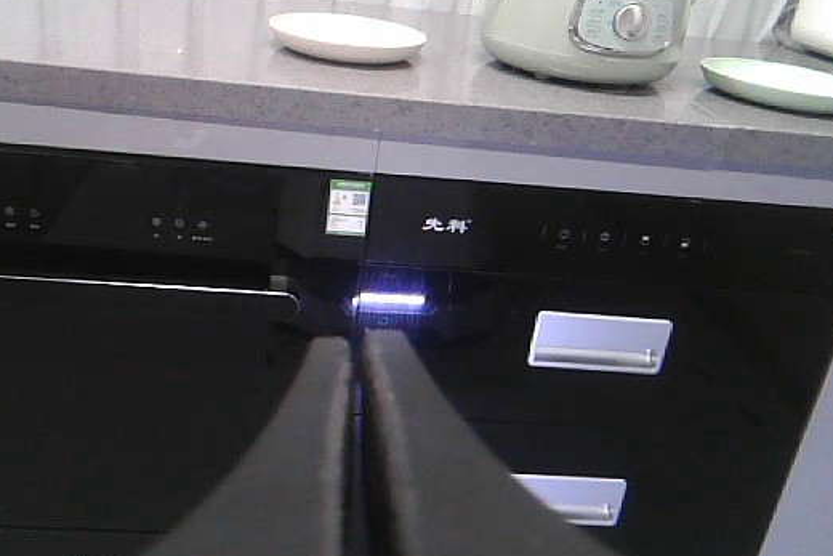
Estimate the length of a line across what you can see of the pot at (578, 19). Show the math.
Physical size ~ 23.1 cm
Endpoints: (486, 11), (684, 30)
Apparent size = sqrt((684 - 486)**2 + (30 - 11)**2) = 199 px
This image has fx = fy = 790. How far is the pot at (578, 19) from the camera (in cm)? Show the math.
Distance from the camera = focal length * physical size / apparent size = 790 * 23.1 / 199 = 91.7 cm
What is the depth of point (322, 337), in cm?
93.5
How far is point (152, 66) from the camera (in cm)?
83.1
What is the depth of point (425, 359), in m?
0.956
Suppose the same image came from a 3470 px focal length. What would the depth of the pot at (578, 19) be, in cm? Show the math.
Distance from the camera = focal length * physical size / apparent size = 3470 * 23.1 / 199 = 402.8 cm
